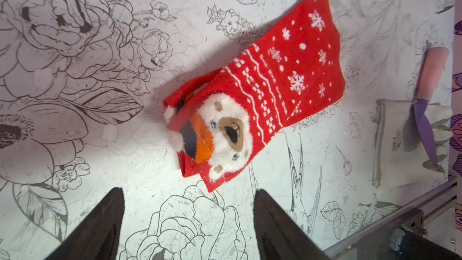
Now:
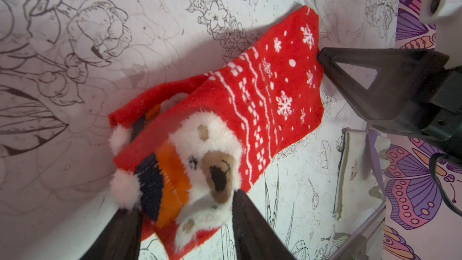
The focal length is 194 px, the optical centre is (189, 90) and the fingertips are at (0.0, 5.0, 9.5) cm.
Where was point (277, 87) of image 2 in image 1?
[288, 69]
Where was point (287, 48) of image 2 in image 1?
[296, 34]
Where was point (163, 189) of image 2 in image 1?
[197, 140]
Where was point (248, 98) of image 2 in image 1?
[252, 81]
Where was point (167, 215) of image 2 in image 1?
[201, 156]
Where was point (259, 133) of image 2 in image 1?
[266, 105]
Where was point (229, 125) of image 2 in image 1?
[236, 100]
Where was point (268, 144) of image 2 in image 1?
[276, 114]
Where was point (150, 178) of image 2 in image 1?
[188, 134]
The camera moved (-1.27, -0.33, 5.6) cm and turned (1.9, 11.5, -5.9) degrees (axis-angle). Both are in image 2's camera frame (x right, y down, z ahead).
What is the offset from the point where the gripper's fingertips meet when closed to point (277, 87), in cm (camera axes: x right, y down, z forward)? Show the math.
Match in image 1: (288, 69)
Lens distortion: small
Corrected for the turn = (288, 69) rotated by (-1.9, -11.5, 5.9) degrees = (244, 84)
Parallax in x = 244 - 277 = -33 px
Pixels from centre = 244 - 189 = 55 px
Depth = (focal length * move right - pixels from centre * move ahead) / parallax = (194 * (-1.27) - 55 * 5.6) / (-33) = (-246.38 - 308) / (-33) = -554.38 / (-33) = 16.8 cm
Right of the camera = (x - centre x) * depth / focal length = (277 - 189) * 16.8 / 194 = 7.6 cm
Down from the camera = (y - centre y) * depth / focal length = (87 - 90) * 16.8 / 194 = -0.3 cm
Offset = (right, down, depth) - fingertips = (7.6, -0.3, 16.8) - (0.0, 5.0, 9.5) = (7.6, -5.3, 7.3) cm
Between the fingers? no
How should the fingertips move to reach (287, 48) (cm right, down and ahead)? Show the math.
Match in image 1: (296, 34)
Lens distortion: small
Corrected for the turn = (296, 34) rotated by (-1.9, -11.5, 5.9) degrees = (253, 54)
Parallax in x = 253 - 287 = -34 px
Pixels from centre = 253 - 189 = 64 px
Depth = (focal length * move right - pixels from centre * move ahead) / parallax = (194 * (-1.27) - 64 * 5.6) / (-34) = (-246.38 - 358.4) / (-34) = -604.78 / (-34) = 17.8 cm
Right of the camera ≈ 9.0 cm
Down from the camera ≈ -3.6 cm
Offset = (right, down, depth) - fingertips = (9.0, -3.6, 17.8) - (0.0, 5.0, 9.5) = (9.0, -8.6, 8.3) cm
Between the fingers? no
